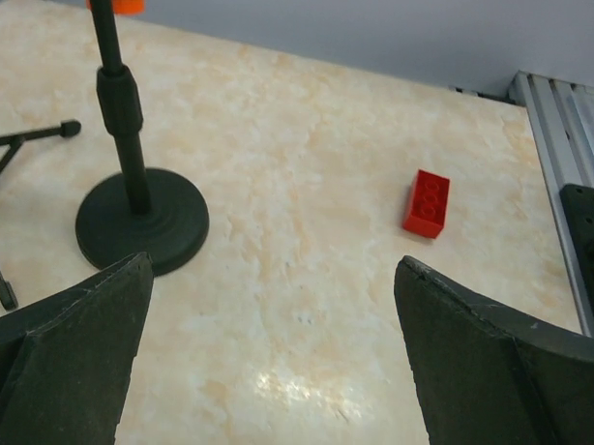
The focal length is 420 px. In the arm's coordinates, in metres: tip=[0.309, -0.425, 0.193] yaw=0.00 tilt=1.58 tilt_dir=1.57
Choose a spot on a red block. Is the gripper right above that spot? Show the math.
Red block: pixel (426, 212)
Where the gripper would land: (253, 409)
Error right in the picture ~ 0.151 m
Error up in the picture ~ 0.163 m
Picture right, in the arm's axes = (cos(yaw), sin(yaw)) = (cos(0.00), sin(0.00)) = (1.000, 0.000)
Picture up, in the arm's axes = (-sin(yaw), cos(yaw)) = (0.000, 1.000)
Move = error right * picture right + error up * picture up = 0.151 * (1.000, 0.000) + 0.163 * (0.000, 1.000) = (0.151, 0.163) m
Target = tip + move = (0.309, -0.425) + (0.151, 0.163) = (0.460, -0.262) m
Distance to move = sqrt(0.151**2 + 0.163**2) = 0.222 m
Lined up (within 0.02 m)? 0.222 >= 0.02, so no
